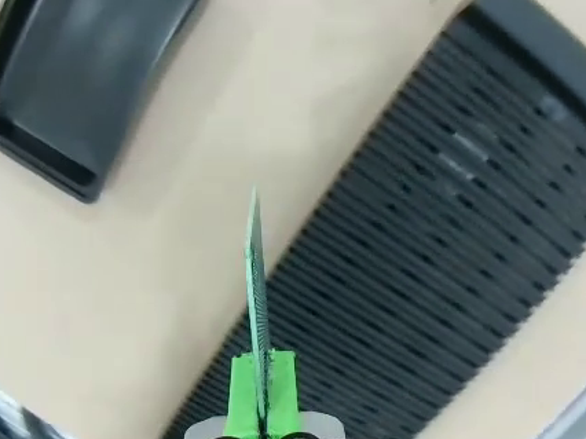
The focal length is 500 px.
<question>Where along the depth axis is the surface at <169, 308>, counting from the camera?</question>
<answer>Roughly 0.386 m.</answer>
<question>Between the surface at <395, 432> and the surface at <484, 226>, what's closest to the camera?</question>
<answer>Pretty sure it's the surface at <484, 226>.</answer>
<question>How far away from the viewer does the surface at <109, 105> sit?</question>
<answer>Estimated at 0.338 m.</answer>
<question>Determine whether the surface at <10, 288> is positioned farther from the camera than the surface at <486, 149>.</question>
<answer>Yes</answer>
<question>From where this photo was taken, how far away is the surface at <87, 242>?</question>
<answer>0.375 m from the camera.</answer>
